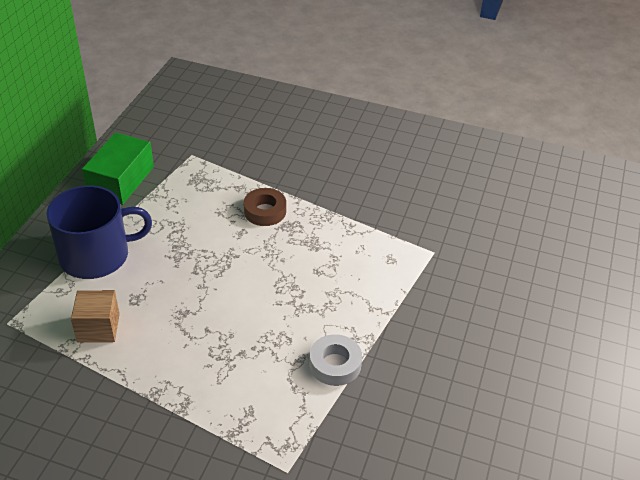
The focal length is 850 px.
(1) Quick one: depth of the cube seen at column 95, row 316 (meters)? A rough figure will do. Digits only.
Solution: 1.00
(2) Along the viewing direction, how far away is the block seen at column 120, row 165 (meters)? A rough figure will do. Digits only.
Solution: 1.20
(3) If you measured from the camera, how much farther would the surface at column 206, row 76 be than the mug seen at column 97, row 244 (meters)? A rough figure will do. Digits only.
Solution: 0.38
(4) Estimate how far from the lens the surface at column 73, row 318 is. Answer in meters. A rough figure will do. Digits only.
Solution: 1.00
(5) The surface at column 267, row 230 — depth (meters)? A rough figure will do. Digits only.
Solution: 1.18
